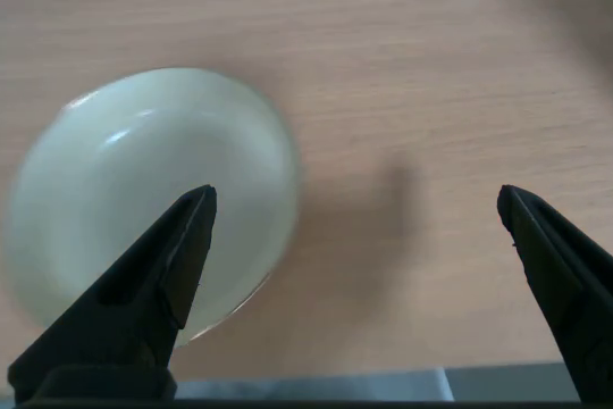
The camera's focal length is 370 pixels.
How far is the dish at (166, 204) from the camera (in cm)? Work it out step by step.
True size ≈ 14.2 cm
Edge pixels: (13, 181), (294, 224)
Apparent size = √((294 − 13)² + (224 − 181)²) = 284 px
Distance from the camera = focal length × true size ÷ apparent size = 370 × 14.2 ÷ 284 = 18.5 cm
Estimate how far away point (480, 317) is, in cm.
16.4
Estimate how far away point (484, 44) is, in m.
0.216
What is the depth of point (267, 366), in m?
0.169
